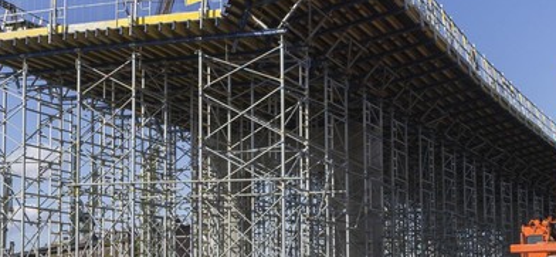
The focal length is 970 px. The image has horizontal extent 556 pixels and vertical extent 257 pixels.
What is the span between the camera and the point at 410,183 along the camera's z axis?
4423cm

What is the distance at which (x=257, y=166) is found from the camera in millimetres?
29629

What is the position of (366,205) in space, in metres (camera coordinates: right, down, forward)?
(2.63, 2.27, 28.60)

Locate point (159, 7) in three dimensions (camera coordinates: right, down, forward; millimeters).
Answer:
(-3186, -3249, 26135)

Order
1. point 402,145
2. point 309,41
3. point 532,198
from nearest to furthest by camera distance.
point 309,41, point 402,145, point 532,198

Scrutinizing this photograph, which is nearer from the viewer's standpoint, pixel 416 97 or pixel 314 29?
pixel 314 29

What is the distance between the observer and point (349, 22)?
25.5 meters

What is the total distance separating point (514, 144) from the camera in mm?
44294

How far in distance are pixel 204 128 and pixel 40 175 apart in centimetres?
818

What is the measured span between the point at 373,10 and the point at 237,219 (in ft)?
28.0

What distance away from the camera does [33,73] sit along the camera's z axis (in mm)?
29286

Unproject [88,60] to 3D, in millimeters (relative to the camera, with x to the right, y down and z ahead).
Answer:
(-5525, -1989, 28399)

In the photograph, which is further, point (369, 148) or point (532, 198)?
point (532, 198)

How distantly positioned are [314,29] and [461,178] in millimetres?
21252

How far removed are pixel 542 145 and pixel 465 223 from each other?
20.6 feet

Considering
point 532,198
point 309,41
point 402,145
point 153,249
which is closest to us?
point 309,41

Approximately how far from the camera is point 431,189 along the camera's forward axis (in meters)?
35.8

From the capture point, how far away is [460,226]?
4288 cm

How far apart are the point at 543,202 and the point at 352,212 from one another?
31.9 m

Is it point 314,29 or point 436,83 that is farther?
point 436,83

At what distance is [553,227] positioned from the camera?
75.4 feet

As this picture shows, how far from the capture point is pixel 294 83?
26.8m

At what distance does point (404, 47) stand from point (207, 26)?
20.1 feet
